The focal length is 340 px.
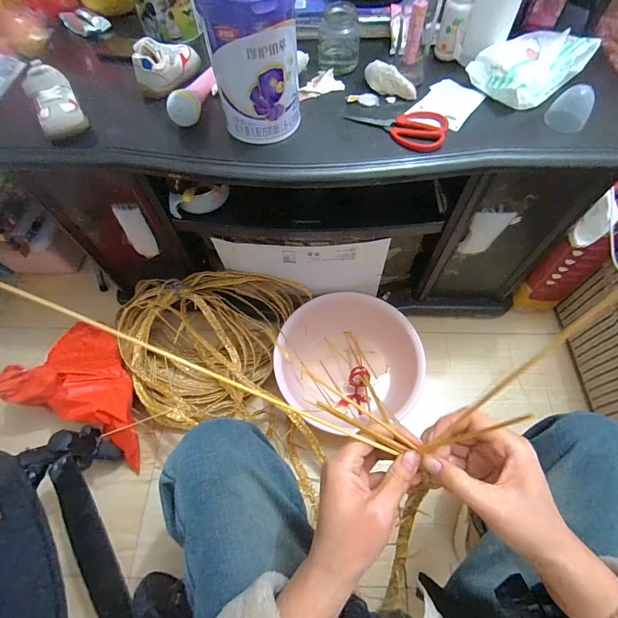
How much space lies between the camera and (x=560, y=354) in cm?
89.8

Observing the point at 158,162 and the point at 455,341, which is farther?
the point at 455,341

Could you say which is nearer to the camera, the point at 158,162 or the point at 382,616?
the point at 382,616

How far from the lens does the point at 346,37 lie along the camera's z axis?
0.597 m

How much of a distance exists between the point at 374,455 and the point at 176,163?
0.525 meters

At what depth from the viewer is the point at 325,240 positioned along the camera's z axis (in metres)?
0.732

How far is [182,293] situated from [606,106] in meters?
0.913

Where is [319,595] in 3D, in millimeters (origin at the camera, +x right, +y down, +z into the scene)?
(8, 219, 260)

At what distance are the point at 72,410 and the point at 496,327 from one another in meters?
1.077

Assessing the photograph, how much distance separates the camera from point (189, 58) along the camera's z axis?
620mm

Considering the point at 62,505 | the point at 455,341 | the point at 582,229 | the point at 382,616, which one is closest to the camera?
the point at 382,616

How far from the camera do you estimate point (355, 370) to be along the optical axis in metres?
0.874

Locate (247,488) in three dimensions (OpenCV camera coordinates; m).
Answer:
(-0.071, 0.208, 0.392)

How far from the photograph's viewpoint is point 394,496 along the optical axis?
27.3cm

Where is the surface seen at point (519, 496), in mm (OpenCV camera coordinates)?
(164, 146, 264)

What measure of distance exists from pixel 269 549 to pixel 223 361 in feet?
1.638

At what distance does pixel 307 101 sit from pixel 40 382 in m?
0.812

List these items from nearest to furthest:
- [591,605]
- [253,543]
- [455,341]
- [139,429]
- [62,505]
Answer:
[591,605] → [253,543] → [62,505] → [139,429] → [455,341]

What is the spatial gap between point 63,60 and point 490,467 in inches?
44.97

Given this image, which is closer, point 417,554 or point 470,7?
point 470,7

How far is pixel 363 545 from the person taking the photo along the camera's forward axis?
26.1 centimetres

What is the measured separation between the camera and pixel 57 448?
0.633 meters

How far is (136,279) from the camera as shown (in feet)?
2.929
